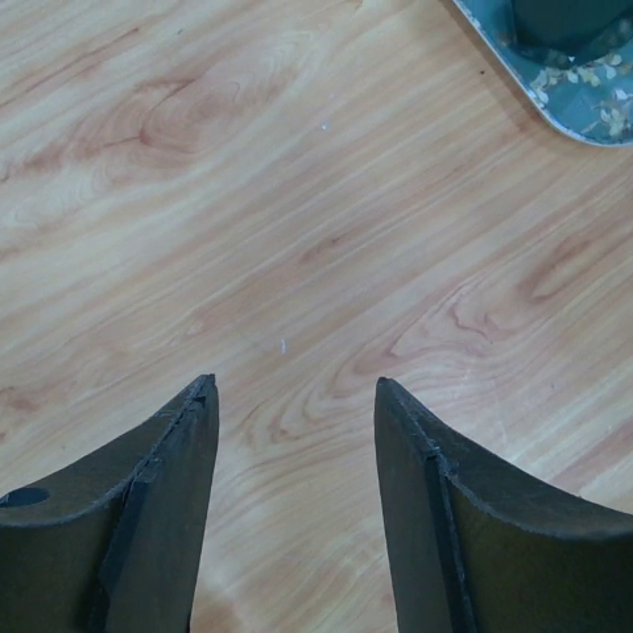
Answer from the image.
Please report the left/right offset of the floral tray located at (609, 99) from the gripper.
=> right by 17.7 cm
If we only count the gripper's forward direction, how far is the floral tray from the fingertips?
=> approximately 22.1 cm
